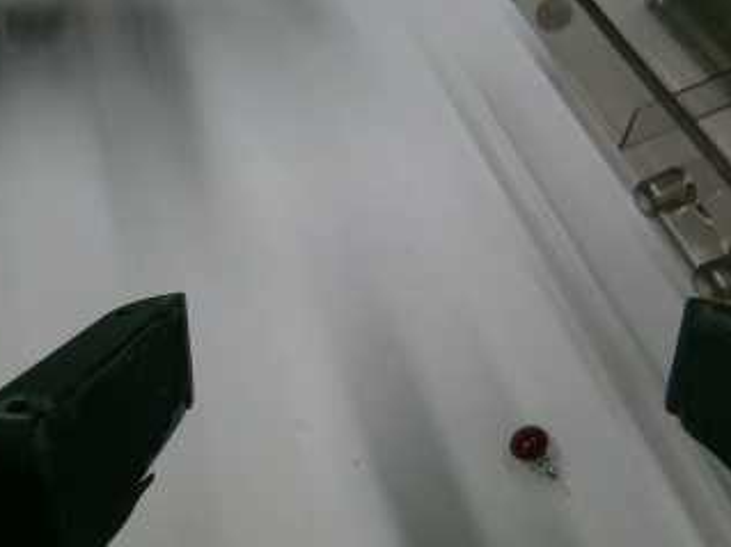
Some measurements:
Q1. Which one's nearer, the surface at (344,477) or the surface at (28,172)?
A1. the surface at (344,477)

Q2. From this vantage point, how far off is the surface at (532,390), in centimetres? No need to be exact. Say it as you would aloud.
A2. fifteen centimetres

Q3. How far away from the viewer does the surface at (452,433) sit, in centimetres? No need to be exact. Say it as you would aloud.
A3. fifteen centimetres

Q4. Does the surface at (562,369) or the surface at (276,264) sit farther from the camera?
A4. the surface at (276,264)

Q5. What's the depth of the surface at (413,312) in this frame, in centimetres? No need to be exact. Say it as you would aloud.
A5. seventeen centimetres

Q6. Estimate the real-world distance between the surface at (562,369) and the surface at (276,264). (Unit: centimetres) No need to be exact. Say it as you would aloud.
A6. eleven centimetres

